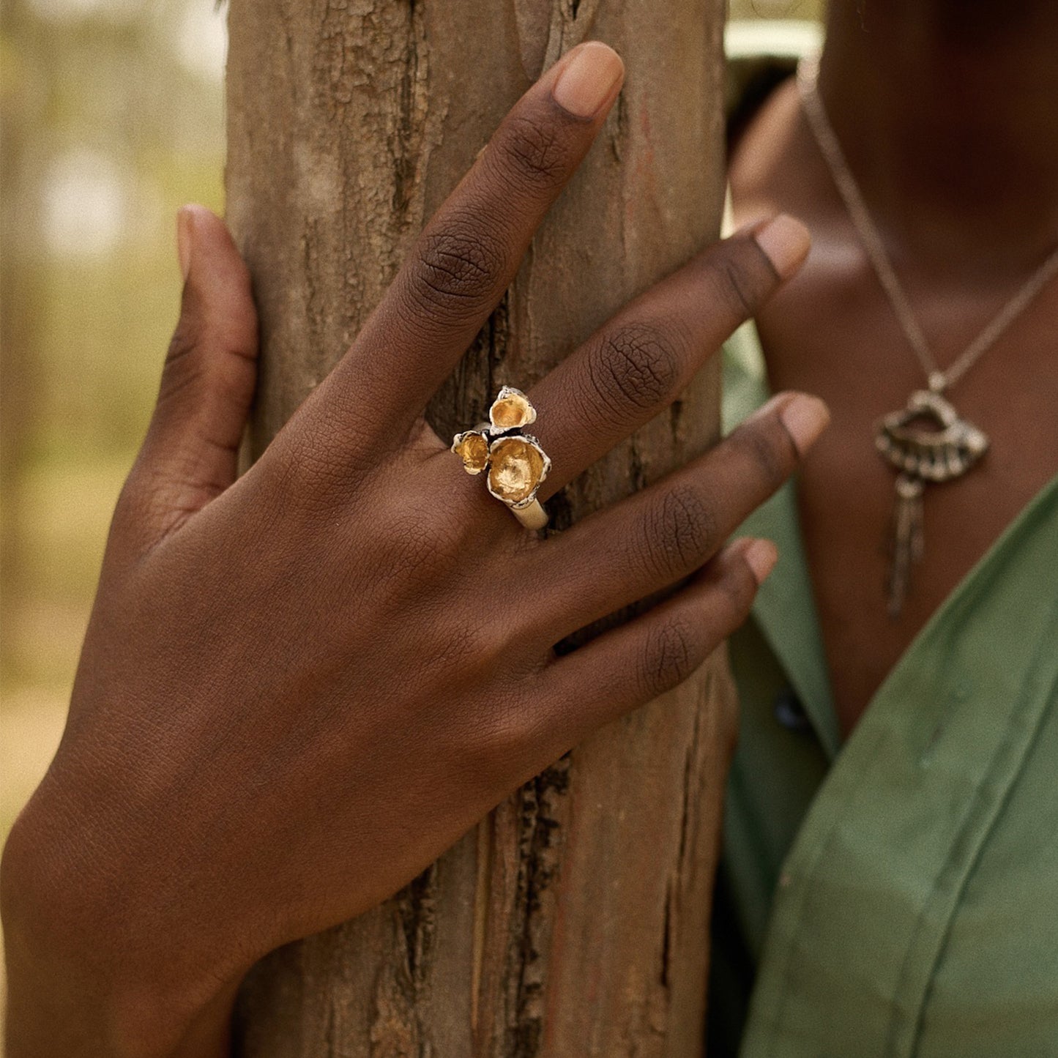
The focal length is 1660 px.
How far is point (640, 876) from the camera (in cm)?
35.2
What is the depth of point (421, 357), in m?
0.30
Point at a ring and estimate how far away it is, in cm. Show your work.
Pixel: (508, 456)
Edge pixels: (492, 402), (529, 528)
Apparent size = √((529 − 492)² + (528 − 402)²) = 131 px
Real size ≈ 2.4 cm
Depth = focal length × real size / apparent size = 1660 × 2.4 / 131 = 30.4 cm
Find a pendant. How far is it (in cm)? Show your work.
Pixel: (918, 468)
Edge pixels: (889, 613), (939, 394)
Apparent size = √((939 − 889)² + (613 − 394)²) = 225 px
Real size ≈ 5.9 cm
Depth = focal length × real size / apparent size = 1660 × 5.9 / 225 = 43.5 cm
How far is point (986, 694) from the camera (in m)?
0.39
